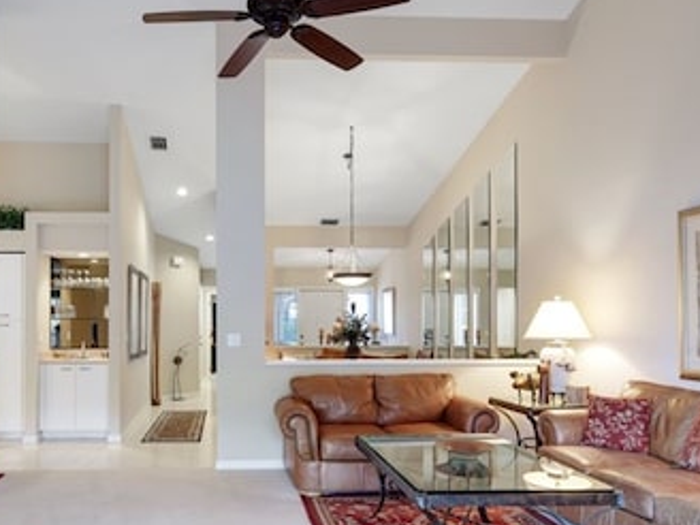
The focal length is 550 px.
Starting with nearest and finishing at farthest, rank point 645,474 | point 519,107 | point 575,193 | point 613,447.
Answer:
point 645,474 → point 613,447 → point 575,193 → point 519,107

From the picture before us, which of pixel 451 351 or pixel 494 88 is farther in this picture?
pixel 451 351

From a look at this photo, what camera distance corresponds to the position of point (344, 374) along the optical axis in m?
4.69

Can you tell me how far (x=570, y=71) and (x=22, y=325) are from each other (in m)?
5.88

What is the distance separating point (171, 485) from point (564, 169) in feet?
14.3

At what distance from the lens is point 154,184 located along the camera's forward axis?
24.6 ft

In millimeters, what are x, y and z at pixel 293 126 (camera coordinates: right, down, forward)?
(-759, -1626, 6995)

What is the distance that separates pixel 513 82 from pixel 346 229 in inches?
177

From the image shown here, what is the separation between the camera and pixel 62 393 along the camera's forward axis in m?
5.52

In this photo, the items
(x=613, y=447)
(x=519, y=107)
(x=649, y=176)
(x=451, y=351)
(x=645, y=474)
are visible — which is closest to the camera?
(x=645, y=474)

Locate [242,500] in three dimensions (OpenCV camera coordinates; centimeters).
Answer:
(-76, 167, 364)

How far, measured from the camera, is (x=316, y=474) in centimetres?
382

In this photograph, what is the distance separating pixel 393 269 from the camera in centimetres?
1135

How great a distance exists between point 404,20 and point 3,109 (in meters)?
4.23

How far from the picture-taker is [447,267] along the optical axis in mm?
8657

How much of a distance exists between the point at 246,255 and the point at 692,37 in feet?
10.9

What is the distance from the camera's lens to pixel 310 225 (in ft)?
33.9

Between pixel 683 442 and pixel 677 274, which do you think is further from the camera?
pixel 677 274

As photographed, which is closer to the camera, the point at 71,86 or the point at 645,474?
the point at 645,474

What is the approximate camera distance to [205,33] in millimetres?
4977

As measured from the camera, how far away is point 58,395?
217 inches

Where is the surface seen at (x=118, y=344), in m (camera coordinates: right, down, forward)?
(-2.53, 0.89, 5.61)

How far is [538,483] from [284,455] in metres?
2.44
